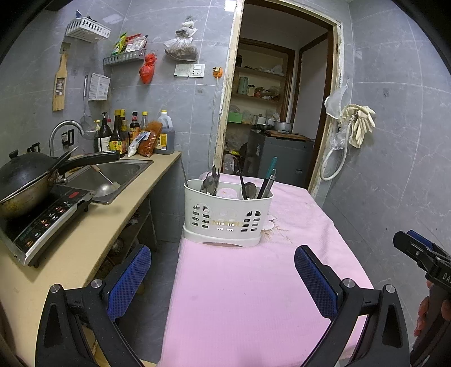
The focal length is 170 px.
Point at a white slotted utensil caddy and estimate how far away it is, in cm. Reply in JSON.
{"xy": [212, 218], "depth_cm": 35.2}
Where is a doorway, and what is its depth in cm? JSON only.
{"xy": [251, 97], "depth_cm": 194.1}
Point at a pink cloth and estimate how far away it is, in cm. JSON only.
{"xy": [241, 307], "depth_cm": 25.3}
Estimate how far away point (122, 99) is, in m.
0.821
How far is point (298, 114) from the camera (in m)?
1.704
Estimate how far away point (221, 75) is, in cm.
79.9
